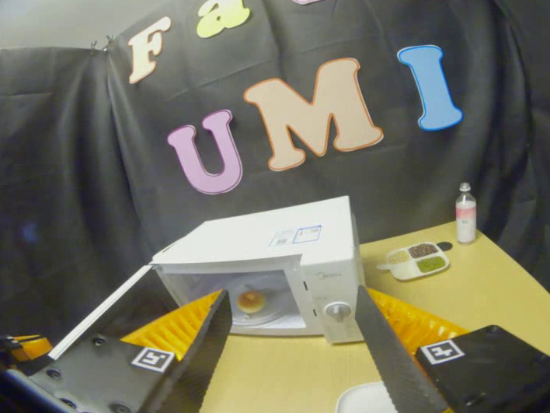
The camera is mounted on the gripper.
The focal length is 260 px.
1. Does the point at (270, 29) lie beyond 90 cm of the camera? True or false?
False.
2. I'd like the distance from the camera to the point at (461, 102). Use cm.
Approx. 54 cm.
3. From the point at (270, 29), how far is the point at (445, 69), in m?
Approx. 0.58 m.
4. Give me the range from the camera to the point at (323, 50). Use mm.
Approx. 615 mm.
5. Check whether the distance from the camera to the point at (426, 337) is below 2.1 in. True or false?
False.
